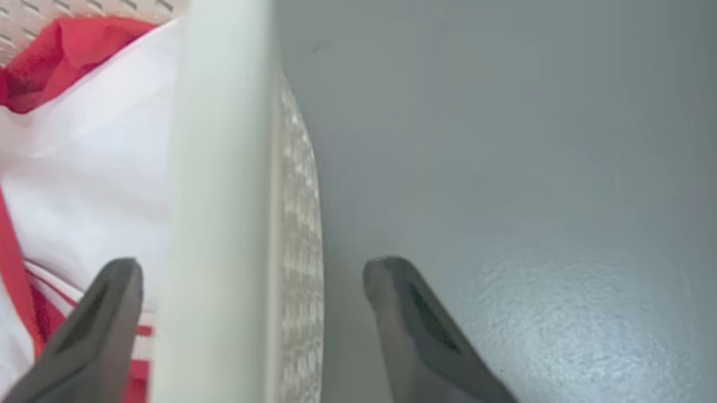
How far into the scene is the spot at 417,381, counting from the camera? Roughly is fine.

About 9 cm

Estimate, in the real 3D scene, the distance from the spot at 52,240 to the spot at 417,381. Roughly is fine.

About 11 cm

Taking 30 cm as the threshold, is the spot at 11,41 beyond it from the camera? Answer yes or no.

No

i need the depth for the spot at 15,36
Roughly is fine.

About 17 cm

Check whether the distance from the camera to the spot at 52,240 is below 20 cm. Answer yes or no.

Yes

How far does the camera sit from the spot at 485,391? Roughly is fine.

About 9 cm

